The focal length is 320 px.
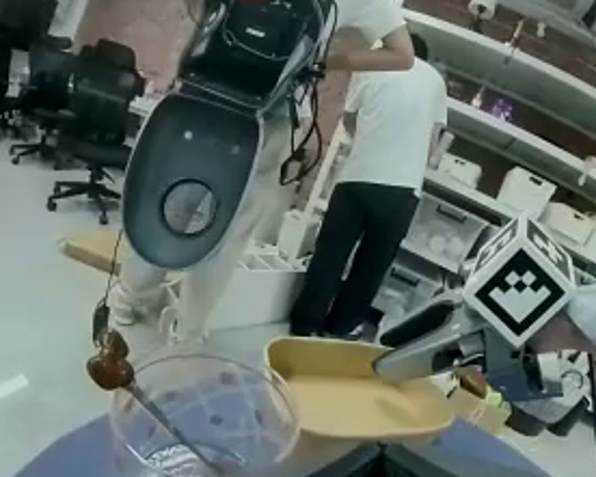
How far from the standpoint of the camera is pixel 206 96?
0.833 m

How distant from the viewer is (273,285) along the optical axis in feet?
5.083

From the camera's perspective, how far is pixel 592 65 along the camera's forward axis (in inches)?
65.81

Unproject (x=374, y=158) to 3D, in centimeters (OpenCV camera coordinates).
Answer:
(29.6, -32.6, 128.4)

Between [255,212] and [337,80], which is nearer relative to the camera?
[255,212]

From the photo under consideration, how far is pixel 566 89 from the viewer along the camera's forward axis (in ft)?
4.548

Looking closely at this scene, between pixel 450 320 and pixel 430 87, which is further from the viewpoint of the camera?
pixel 430 87

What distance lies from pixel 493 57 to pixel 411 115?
0.917 m

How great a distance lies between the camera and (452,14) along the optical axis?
209.8 centimetres

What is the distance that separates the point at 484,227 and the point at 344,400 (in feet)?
5.469

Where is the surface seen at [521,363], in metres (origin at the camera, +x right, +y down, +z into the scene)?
(0.180, 0.100, 0.212)

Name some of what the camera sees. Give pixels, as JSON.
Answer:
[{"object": "clear glass bowl", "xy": [201, 413]}]

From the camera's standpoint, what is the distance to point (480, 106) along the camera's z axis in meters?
1.756

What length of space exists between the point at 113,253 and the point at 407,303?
62.92 inches

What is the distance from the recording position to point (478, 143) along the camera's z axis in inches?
79.43

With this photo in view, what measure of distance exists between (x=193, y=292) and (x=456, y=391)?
1204mm

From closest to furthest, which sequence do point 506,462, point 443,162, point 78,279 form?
point 506,462
point 78,279
point 443,162

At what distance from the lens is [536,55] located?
1.861m
